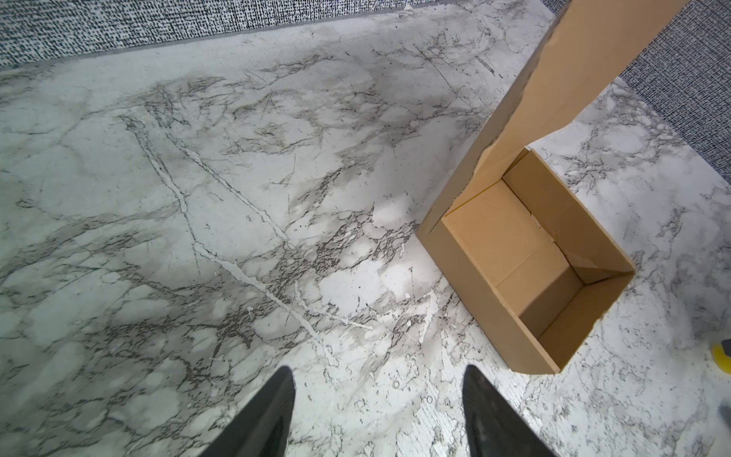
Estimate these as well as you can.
[INFO] side shift to align with the box @ column 537, row 270: right by 18 centimetres
[INFO] the box @ column 537, row 270 forward offset from fingertips along the gripper's pointing direction: 18 centimetres
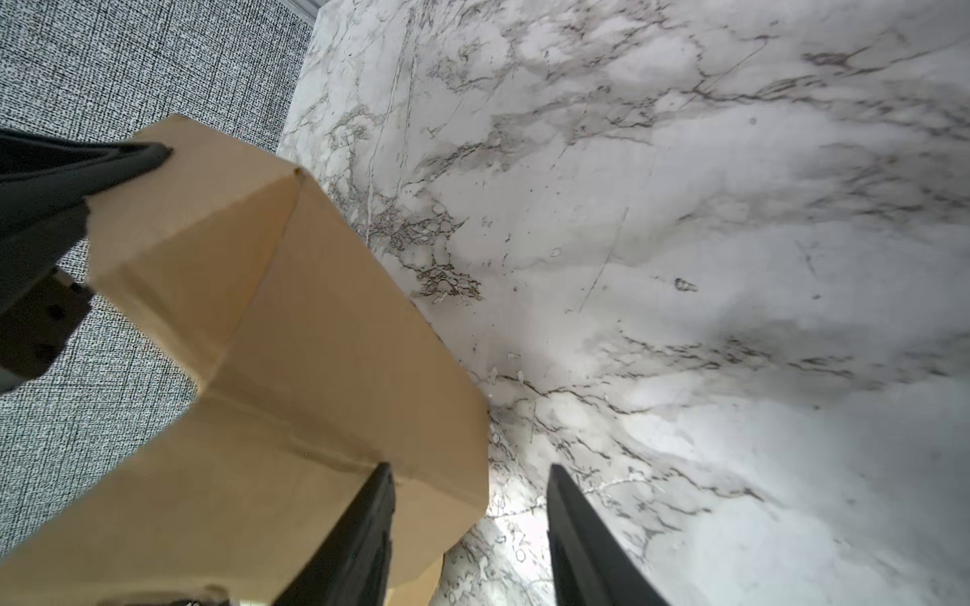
[INFO] side shift to align with the cardboard @ column 230, row 259: left by 6 centimetres
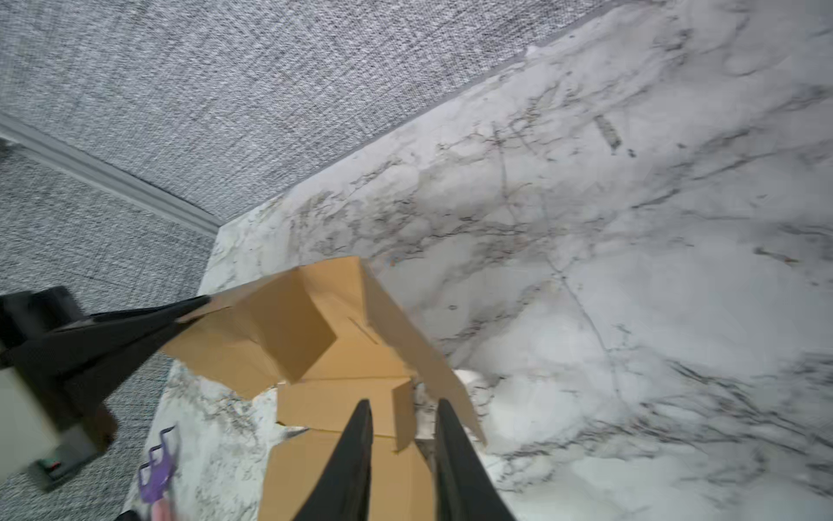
[INFO] side shift to align with the corrugated paper box @ column 310, row 328: left by 6 centimetres
